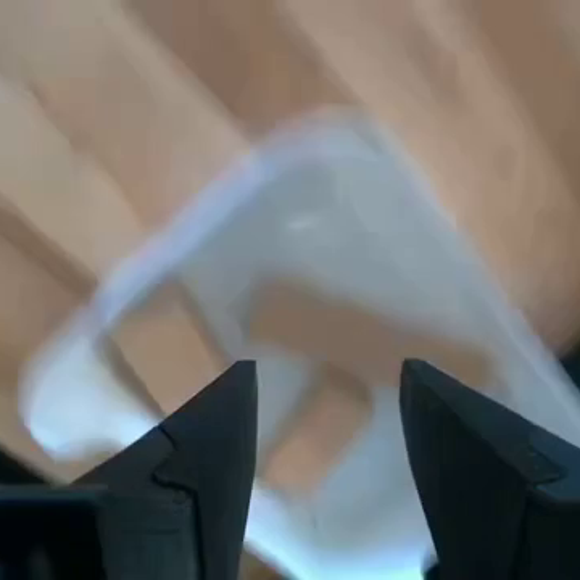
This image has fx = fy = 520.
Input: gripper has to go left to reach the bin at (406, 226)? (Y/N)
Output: N
